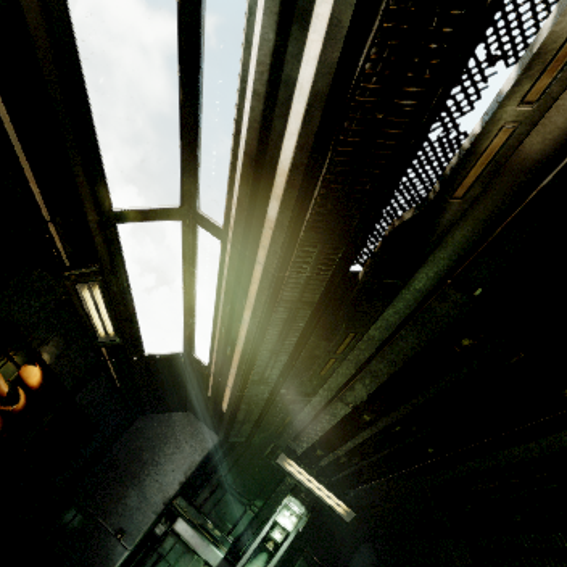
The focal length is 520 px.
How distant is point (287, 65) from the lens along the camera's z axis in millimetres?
2666

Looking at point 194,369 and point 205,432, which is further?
point 205,432

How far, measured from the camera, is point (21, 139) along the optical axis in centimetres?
329

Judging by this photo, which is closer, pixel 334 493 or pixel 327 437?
pixel 327 437

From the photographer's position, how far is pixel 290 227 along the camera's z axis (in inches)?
145

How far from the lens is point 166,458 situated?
10.1 meters

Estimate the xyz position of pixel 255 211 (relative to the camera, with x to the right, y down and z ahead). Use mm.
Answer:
(-226, -518, 3784)

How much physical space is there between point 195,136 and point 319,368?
3.60 metres

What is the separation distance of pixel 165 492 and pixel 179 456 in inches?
28.4

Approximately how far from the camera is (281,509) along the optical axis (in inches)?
377

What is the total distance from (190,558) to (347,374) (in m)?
5.62

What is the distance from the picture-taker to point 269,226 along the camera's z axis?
3806mm

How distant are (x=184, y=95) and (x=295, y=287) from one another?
189 cm

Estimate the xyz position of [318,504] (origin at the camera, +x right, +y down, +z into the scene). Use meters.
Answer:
(0.61, 4.34, 10.24)

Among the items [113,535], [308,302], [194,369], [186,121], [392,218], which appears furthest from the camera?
[113,535]

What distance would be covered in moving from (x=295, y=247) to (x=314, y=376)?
122 inches

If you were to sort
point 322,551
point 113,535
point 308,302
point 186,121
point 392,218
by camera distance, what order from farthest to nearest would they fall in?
1. point 322,551
2. point 113,535
3. point 308,302
4. point 392,218
5. point 186,121

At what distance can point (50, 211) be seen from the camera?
159 inches

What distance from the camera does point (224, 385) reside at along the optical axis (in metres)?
7.51

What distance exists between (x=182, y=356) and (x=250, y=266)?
3.60 m

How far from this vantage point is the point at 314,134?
290 cm

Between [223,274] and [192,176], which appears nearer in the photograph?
[192,176]

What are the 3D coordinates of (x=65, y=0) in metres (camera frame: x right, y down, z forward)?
(-1.14, -1.47, 2.55)
